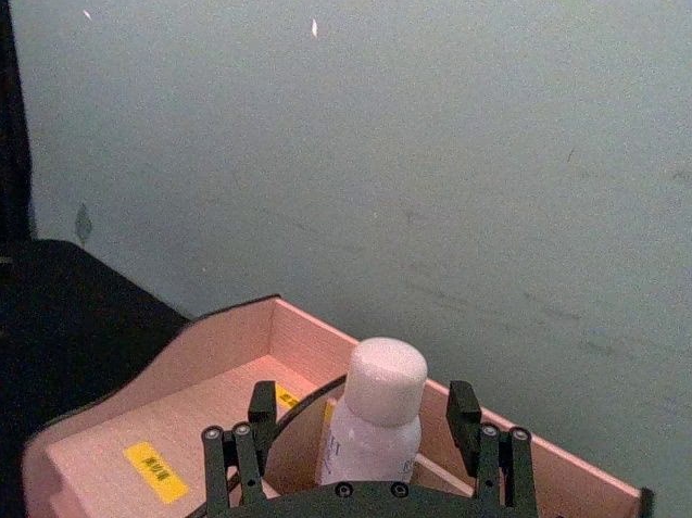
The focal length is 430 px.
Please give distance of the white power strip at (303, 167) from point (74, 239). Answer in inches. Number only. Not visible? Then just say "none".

none

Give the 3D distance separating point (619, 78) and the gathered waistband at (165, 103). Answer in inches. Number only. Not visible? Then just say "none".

none

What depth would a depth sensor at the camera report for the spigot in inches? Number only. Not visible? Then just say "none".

none

